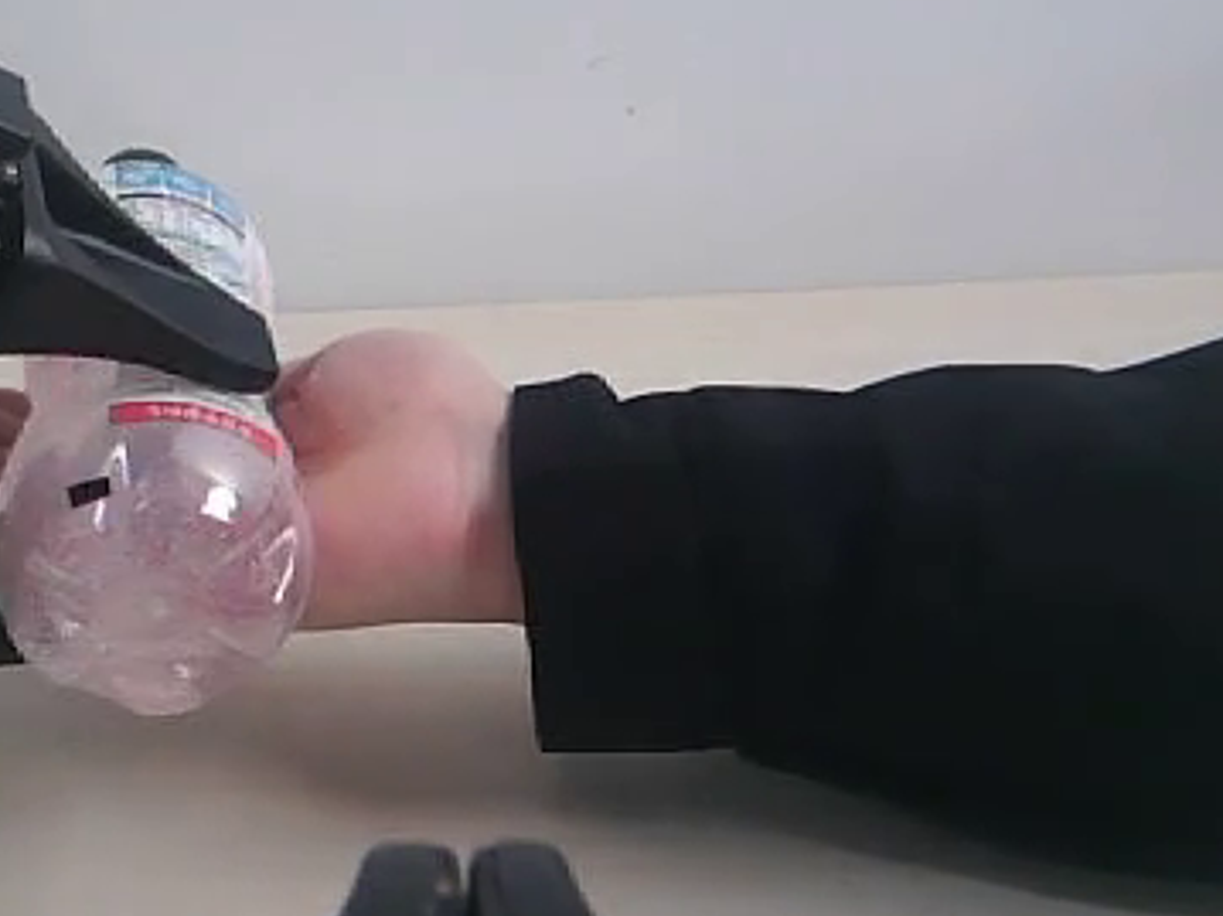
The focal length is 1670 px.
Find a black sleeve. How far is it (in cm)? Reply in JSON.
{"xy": [1197, 614], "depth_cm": 34.2}
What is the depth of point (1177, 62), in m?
0.660
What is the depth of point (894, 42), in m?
0.651
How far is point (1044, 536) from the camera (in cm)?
35.2
